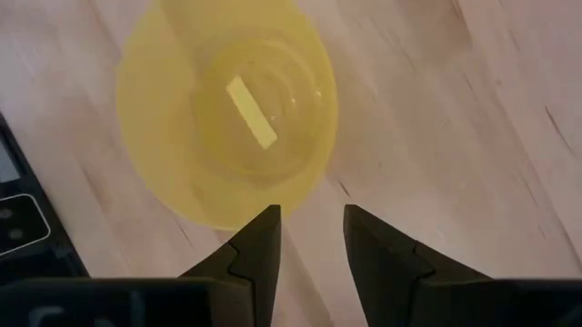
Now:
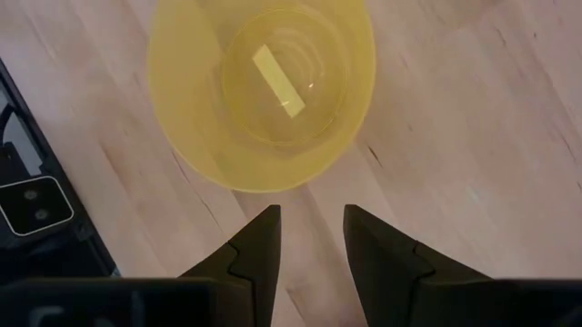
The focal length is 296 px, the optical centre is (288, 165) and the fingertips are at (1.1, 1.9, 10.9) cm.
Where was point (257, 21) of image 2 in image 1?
[230, 52]
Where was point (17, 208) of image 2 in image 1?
out of view
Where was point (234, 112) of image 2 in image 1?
[208, 139]
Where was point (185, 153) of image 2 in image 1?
[155, 187]
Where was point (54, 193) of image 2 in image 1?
[30, 211]
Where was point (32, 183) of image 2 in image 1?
[7, 201]
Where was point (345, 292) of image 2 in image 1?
[320, 323]
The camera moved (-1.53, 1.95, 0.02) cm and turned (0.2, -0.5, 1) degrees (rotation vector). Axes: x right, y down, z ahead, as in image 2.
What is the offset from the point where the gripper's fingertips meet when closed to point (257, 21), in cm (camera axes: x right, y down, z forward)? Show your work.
Match in image 1: (230, 52)
Lens distortion: small
With the camera's turn undone = (230, 52) rotated by (-0.2, 0.5, -1) degrees = (231, 54)
Disparity in y = 54 − 21 = 33 px
Pixels from centre = 54 − 165 = -111 px
Depth = (focal length × move down − pixels from centre × move ahead) ÷ disparity = (296 × 1.95 − (-111) × 0.02) ÷ 33 = (577.2 − (-2.22)) ÷ 33 = 579.42 ÷ 33 = 17.6 cm
Right of the camera = (x − centre x) × depth ÷ focal length = (257 − 288) × 17.6 ÷ 296 = -1.8 cm
Down from the camera = (y − centre y) × depth ÷ focal length = (21 − 165) × 17.6 ÷ 296 = -8.6 cm
Offset = (right, down, depth) − fingertips = (-1.8, -8.6, 17.6) − (1.1, 1.9, 10.9) = (-2.9, -10.5, 6.7) cm
Between the fingers? no
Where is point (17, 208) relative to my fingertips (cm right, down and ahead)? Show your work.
Match in image 1: out of view, so can't triangulate
Estimated depth ≈ 22.2 cm
Right of the camera ≈ -20.6 cm
Down from the camera ≈ 3.3 cm
Offset = (right, down, depth) − fingertips = (-20.6, 3.3, 22.2) − (1.1, 1.9, 10.9) = (-21.7, 1.4, 11.3) cm
Between the fingers? no
